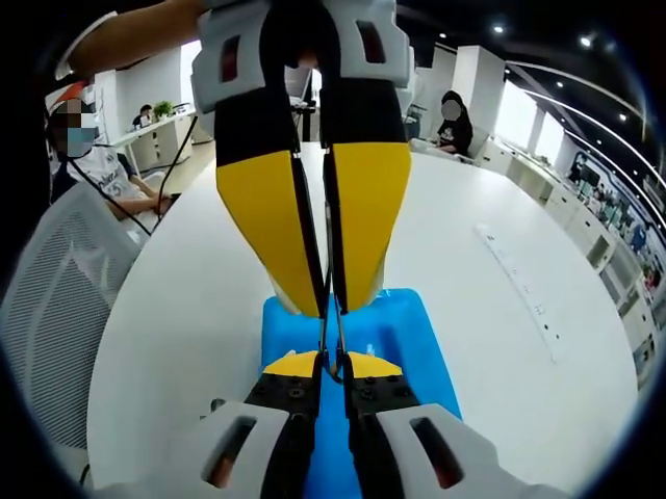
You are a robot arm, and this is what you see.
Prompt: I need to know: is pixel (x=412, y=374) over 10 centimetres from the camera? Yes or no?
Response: yes

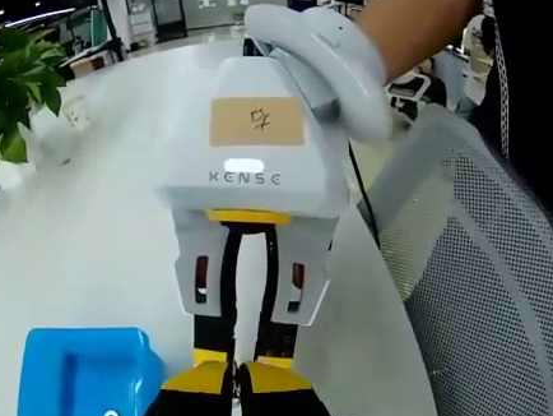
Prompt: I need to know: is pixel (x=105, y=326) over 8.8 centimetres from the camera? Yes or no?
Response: yes

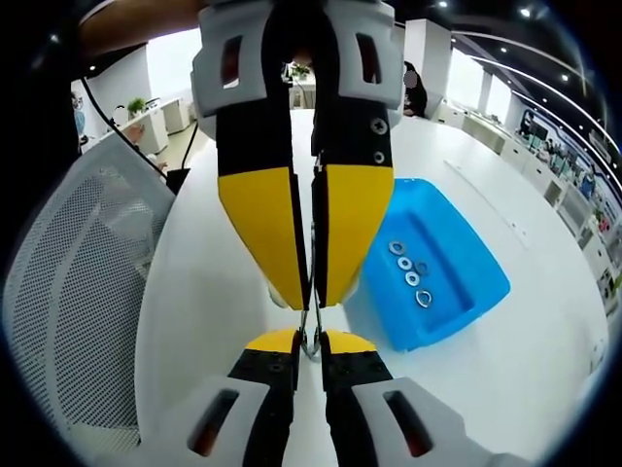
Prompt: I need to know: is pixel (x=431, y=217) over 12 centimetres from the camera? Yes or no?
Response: yes

